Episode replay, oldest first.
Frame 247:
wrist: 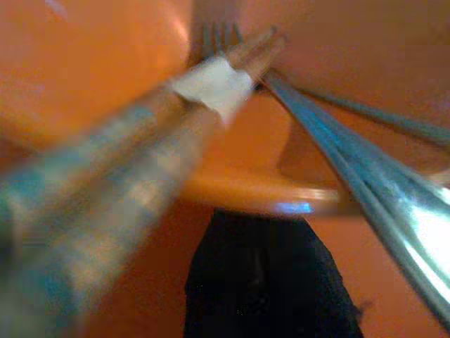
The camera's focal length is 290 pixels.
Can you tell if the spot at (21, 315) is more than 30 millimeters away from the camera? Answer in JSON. {"value": true}
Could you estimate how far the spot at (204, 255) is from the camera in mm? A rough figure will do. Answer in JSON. {"value_mm": 65}
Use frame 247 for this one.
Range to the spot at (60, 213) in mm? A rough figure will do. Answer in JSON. {"value_mm": 55}
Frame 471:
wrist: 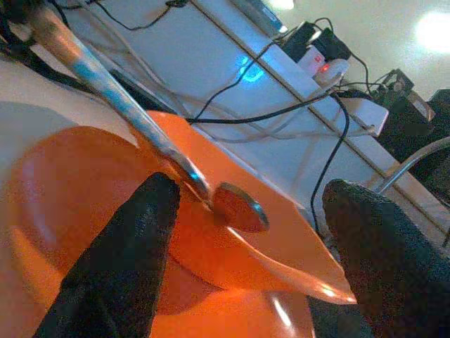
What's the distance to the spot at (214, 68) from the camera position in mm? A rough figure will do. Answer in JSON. {"value_mm": 484}
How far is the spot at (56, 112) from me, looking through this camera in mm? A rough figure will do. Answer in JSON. {"value_mm": 259}
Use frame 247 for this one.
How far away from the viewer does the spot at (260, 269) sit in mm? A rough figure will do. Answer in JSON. {"value_mm": 61}
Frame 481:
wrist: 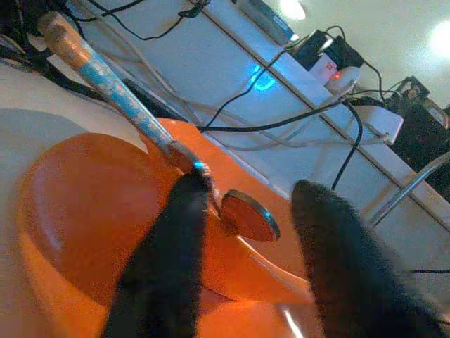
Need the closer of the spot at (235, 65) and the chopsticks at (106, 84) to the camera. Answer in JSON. {"value": "chopsticks at (106, 84)"}
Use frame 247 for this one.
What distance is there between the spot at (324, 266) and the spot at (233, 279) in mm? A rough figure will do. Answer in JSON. {"value_mm": 20}
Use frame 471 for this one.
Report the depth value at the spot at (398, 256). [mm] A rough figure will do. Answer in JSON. {"value_mm": 63}
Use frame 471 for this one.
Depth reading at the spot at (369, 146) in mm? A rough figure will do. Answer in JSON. {"value_mm": 553}
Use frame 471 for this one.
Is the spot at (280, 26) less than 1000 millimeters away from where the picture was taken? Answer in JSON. {"value": true}
